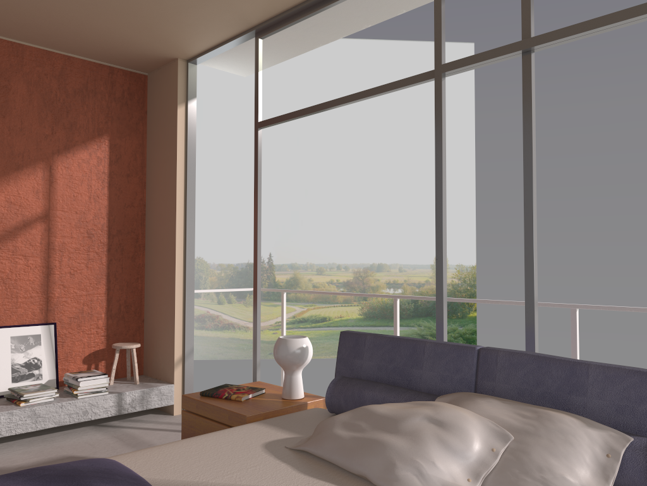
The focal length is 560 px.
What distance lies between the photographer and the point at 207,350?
21537 mm

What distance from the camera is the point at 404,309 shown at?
72.8 feet

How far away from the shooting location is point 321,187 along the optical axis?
2213 cm

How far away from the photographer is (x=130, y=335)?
17.2ft

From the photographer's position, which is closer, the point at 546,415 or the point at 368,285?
the point at 546,415

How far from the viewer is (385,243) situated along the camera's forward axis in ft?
73.0

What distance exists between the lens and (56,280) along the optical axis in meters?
4.79

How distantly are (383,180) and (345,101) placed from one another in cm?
1885

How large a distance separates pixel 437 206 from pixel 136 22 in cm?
280

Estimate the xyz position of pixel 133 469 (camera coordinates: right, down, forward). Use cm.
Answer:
(-69, 82, 204)

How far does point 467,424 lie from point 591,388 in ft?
1.67

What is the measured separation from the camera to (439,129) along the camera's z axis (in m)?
3.10

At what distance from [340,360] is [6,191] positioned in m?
3.25

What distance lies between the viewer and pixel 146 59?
5.06 metres

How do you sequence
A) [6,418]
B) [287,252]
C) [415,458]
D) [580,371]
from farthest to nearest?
[287,252] → [6,418] → [580,371] → [415,458]

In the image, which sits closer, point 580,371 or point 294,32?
point 580,371

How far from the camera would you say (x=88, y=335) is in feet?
16.3

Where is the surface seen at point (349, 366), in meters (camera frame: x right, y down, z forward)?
(0.13, 0.65, 2.93)

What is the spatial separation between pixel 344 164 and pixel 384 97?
10.3ft

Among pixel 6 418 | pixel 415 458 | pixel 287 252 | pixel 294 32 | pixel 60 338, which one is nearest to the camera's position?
pixel 415 458

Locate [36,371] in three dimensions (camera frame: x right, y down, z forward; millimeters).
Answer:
(-2347, 1053, 4590)

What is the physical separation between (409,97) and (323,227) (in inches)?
248

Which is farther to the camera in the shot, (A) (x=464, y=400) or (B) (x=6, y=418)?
(B) (x=6, y=418)
